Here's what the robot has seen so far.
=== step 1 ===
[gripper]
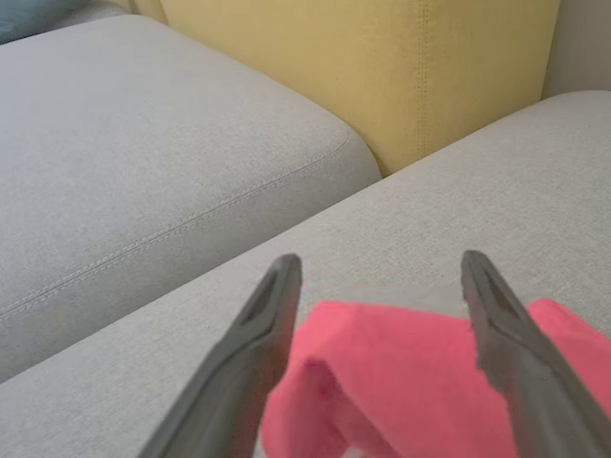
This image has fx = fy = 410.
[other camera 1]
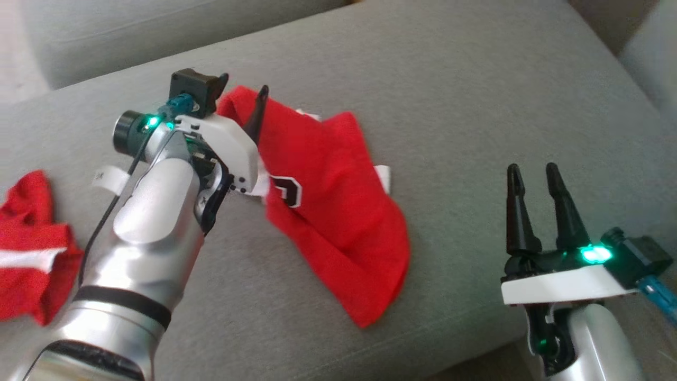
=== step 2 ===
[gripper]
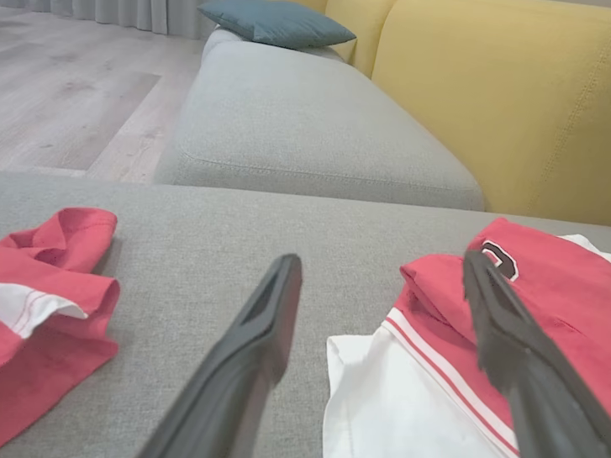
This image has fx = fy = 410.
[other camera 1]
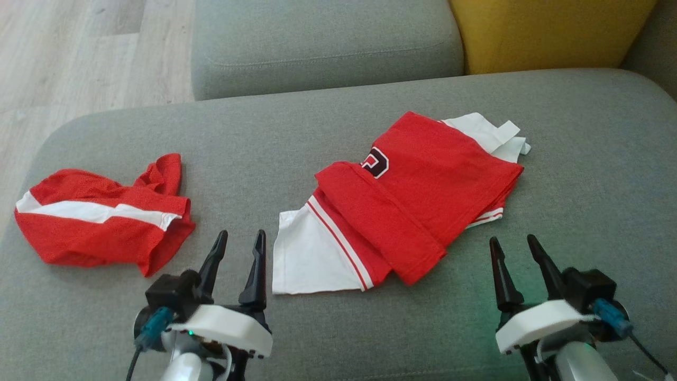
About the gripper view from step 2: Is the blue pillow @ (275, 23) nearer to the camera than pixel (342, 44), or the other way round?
the blue pillow @ (275, 23)
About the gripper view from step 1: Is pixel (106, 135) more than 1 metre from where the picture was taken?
no
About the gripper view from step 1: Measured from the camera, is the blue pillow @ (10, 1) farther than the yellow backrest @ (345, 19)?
yes
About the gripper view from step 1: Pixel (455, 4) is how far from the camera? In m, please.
0.449 metres
